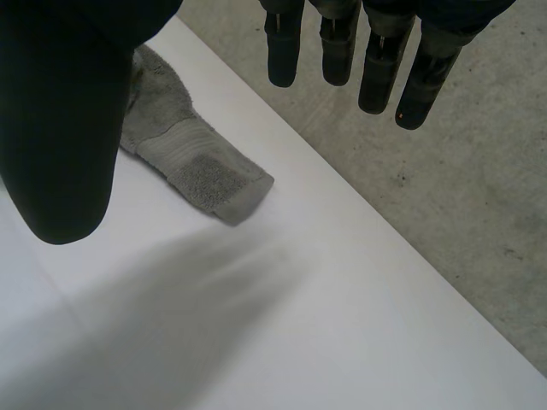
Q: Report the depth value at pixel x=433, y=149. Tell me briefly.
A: Roughly 57.0 centimetres from the viewpoint.
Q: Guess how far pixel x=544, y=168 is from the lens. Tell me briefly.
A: The camera is 49.9 centimetres from pixel x=544, y=168.
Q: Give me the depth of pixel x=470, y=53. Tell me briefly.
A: Roughly 52.0 centimetres from the viewpoint.
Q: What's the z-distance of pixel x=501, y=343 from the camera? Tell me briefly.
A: Estimated at 54.4 centimetres.
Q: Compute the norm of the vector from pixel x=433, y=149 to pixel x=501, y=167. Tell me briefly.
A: Close to 10.3 centimetres.
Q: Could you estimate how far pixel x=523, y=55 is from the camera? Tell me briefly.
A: 48.9 centimetres from the camera.
